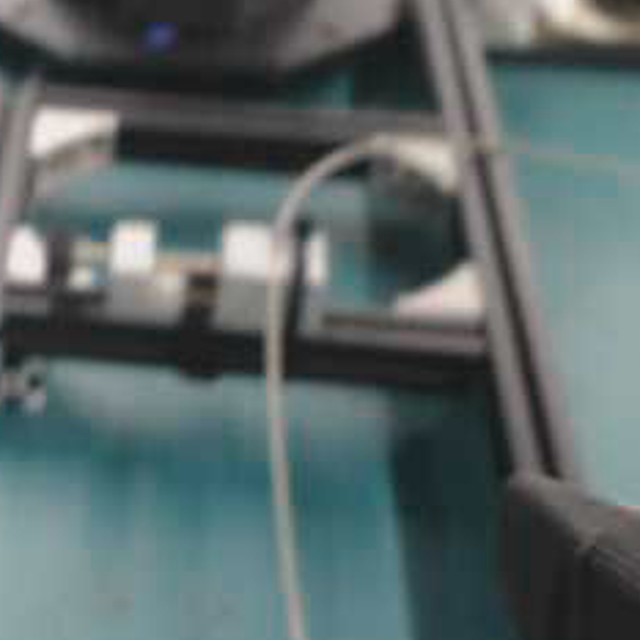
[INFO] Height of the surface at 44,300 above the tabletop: 0.032 m.
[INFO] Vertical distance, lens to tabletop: 0.342 m.
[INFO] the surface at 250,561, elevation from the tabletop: 0.000 m.
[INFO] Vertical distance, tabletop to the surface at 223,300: 0.039 m.
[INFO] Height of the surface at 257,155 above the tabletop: 0.018 m.
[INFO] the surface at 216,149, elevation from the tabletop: 0.020 m.
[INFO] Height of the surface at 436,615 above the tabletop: 0.000 m.
